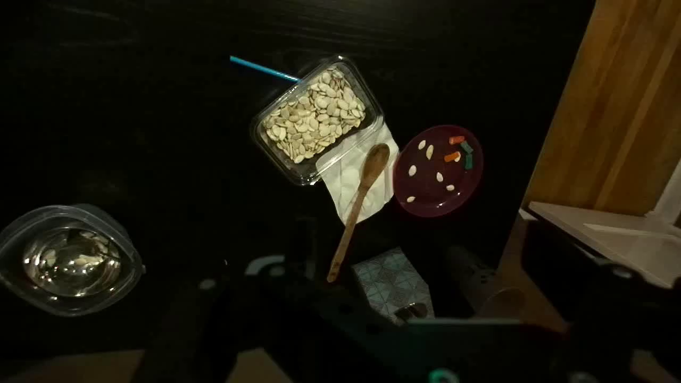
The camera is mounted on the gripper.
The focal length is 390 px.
What depth does the camera see the red plate at (425, 199) at?
a: 29.8 cm
b: 48.3 cm
c: 78.3 cm
Answer: c
Does the wooden spoon at (374, 165) lie beyond 50 cm of the camera?
a: Yes
b: No
Answer: a
Distance of pixel (382, 345) from the lens?
a: 13.2 cm
b: 22.1 cm
c: 7.9 cm
Answer: c
